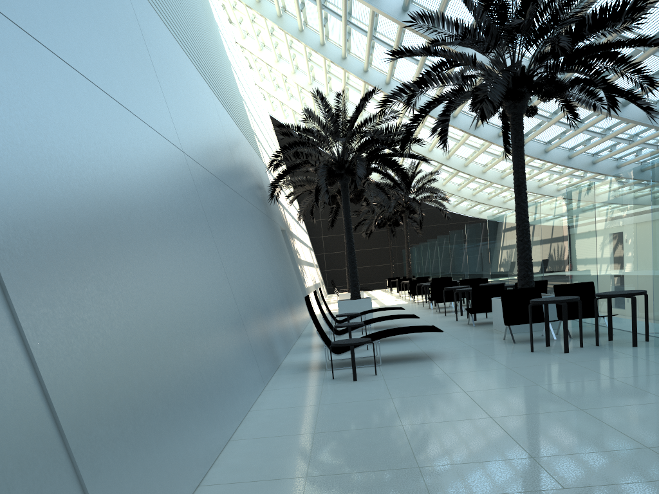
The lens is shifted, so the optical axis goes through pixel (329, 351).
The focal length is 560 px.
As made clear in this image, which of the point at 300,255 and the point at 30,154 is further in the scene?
the point at 300,255

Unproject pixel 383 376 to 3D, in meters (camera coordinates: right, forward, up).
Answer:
(0.74, 7.66, -0.34)

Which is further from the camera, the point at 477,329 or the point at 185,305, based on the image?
the point at 477,329

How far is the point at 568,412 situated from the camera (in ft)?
16.7

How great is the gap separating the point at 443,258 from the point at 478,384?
18.7 meters

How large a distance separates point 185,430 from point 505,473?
2329 millimetres

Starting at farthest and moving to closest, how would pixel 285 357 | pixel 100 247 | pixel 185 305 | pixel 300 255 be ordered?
pixel 300 255 > pixel 285 357 > pixel 185 305 > pixel 100 247

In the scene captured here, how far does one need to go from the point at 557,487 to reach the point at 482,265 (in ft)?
53.4

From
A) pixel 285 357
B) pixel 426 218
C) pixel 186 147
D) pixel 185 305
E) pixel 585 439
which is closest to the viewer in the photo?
pixel 585 439

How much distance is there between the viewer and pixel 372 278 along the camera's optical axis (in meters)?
41.2

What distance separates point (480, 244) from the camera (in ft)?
61.6

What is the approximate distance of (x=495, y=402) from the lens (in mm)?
5681

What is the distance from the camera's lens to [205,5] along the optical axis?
17.4 meters

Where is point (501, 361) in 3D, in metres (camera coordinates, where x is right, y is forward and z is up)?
(2.42, 7.90, -0.15)

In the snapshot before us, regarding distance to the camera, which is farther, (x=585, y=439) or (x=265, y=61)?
(x=265, y=61)

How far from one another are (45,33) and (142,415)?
2.83 meters

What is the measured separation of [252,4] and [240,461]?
2195cm

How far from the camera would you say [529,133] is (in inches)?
844

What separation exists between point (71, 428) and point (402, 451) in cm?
256

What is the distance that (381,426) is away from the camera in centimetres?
523

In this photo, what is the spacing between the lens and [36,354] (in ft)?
8.67

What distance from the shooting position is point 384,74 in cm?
2164

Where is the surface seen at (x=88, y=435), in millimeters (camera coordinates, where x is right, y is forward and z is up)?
(-1232, 2867, -428)
